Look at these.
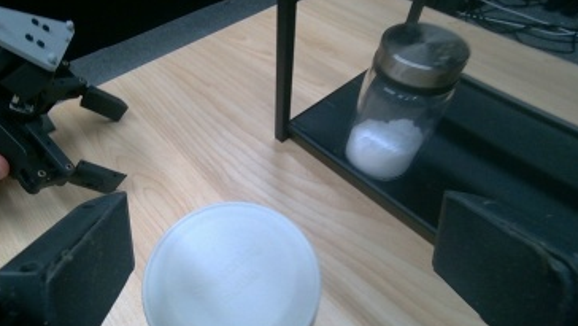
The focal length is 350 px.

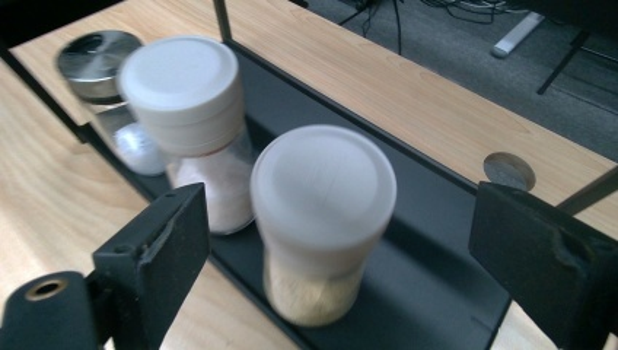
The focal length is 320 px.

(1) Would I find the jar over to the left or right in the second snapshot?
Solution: left
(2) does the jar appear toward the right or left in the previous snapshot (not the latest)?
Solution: right
